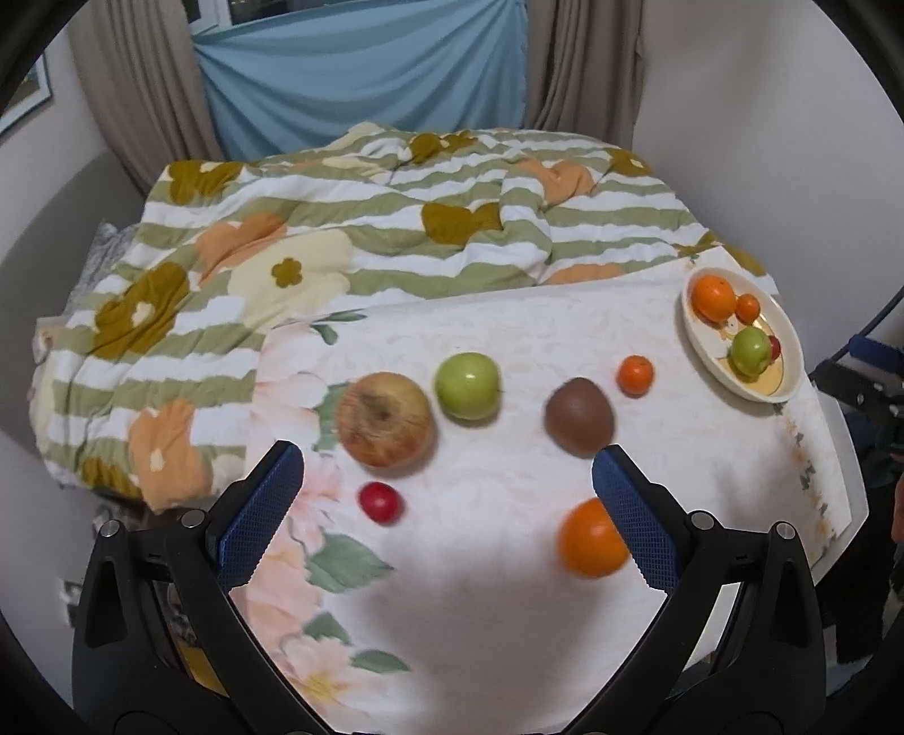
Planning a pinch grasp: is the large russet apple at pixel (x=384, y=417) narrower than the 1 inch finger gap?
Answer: no
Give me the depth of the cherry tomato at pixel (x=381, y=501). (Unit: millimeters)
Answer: The cherry tomato at pixel (x=381, y=501) sits about 229 millimeters away.
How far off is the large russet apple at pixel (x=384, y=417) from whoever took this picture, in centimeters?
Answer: 23.2 centimeters from the camera.
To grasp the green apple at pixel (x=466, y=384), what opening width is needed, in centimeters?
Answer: Best guess: 5.0 centimeters.
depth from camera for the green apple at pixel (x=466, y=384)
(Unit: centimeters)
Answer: Approximately 25.6 centimeters.
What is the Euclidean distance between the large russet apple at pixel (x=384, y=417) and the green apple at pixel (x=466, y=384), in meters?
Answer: I'd say 0.065 meters.
